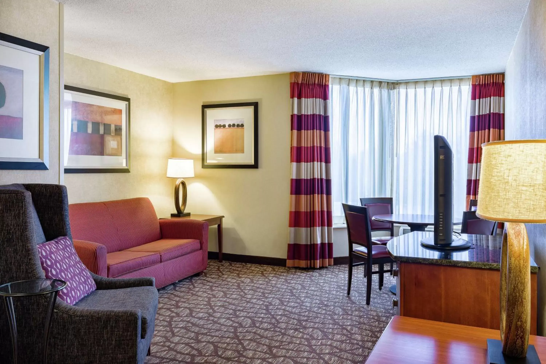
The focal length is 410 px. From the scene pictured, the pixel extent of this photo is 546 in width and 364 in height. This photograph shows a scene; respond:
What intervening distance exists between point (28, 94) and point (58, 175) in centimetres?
62

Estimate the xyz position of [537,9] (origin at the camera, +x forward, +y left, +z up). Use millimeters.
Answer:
(2598, -1660, 1080)

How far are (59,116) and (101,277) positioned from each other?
50.1 inches

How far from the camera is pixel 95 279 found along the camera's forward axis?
2.78 meters

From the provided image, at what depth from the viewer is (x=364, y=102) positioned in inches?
223

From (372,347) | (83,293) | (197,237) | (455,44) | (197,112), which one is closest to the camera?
(83,293)

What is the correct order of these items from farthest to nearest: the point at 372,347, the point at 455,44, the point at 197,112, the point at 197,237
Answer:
the point at 197,112 → the point at 197,237 → the point at 455,44 → the point at 372,347

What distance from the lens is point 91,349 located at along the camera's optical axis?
6.74 ft

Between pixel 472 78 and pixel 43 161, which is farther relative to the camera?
pixel 472 78

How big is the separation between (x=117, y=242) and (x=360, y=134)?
11.1ft

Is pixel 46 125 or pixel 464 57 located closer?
pixel 46 125

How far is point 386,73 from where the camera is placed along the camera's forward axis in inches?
207

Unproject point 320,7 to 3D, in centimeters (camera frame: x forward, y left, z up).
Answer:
(311, -36, 131)

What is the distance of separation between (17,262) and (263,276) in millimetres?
3105

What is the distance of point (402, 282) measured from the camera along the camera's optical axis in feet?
6.73

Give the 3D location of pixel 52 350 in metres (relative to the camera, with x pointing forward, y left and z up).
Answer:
(2.07, 1.10, -0.84)

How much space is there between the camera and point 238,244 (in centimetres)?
564

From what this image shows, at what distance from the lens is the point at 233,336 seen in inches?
124

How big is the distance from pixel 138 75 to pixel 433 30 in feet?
11.6

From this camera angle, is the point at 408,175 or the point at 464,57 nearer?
the point at 464,57

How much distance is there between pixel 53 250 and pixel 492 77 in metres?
5.11

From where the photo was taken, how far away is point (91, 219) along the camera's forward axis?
13.7 feet

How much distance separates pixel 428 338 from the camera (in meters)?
1.40
